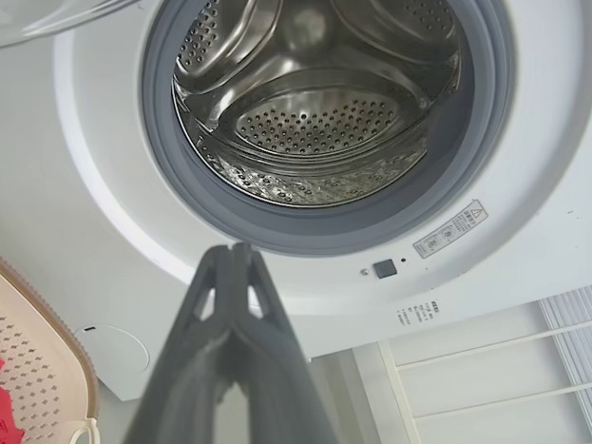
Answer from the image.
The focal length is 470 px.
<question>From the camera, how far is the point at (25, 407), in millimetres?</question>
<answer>502 millimetres</answer>
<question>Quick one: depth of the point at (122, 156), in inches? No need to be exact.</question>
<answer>19 inches</answer>
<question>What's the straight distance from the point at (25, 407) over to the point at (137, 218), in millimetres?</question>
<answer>259 millimetres</answer>
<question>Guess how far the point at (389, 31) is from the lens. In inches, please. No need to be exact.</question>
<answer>29 inches</answer>
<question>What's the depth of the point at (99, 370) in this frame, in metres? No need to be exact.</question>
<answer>0.66 metres</answer>
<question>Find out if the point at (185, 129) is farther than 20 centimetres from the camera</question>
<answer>yes</answer>
